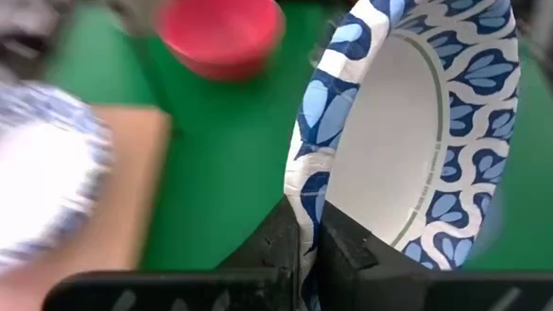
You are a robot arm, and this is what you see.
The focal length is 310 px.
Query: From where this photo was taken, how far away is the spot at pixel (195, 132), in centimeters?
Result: 37.7
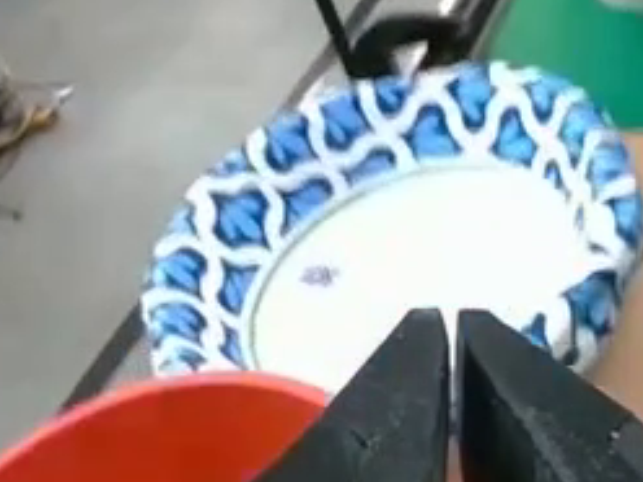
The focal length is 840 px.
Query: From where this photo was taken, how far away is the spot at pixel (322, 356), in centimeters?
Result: 32.4
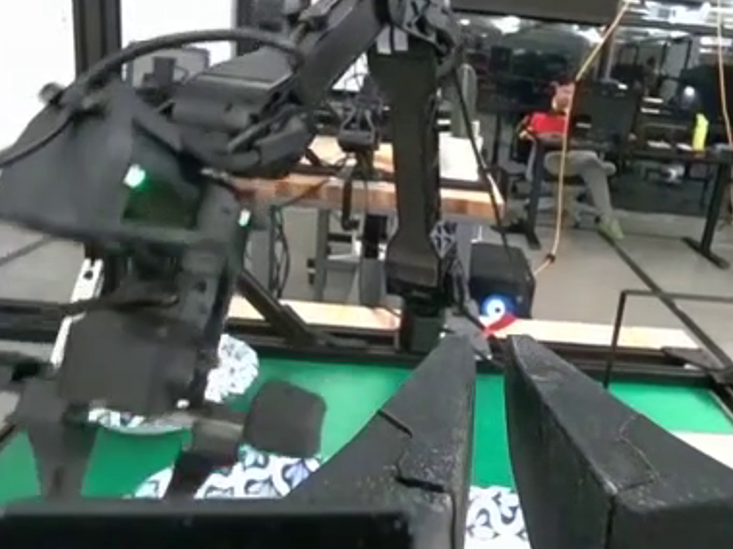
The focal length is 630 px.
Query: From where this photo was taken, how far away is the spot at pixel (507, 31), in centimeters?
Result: 417.1
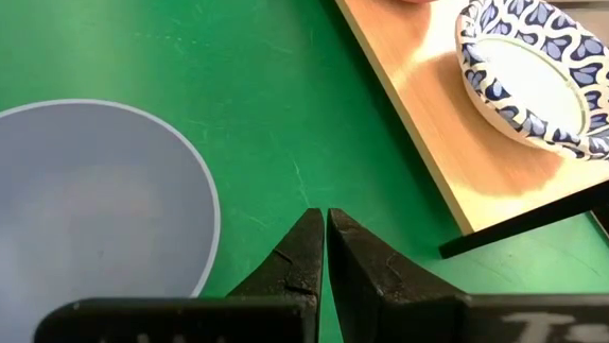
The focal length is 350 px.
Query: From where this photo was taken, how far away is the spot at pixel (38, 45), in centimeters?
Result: 28.3
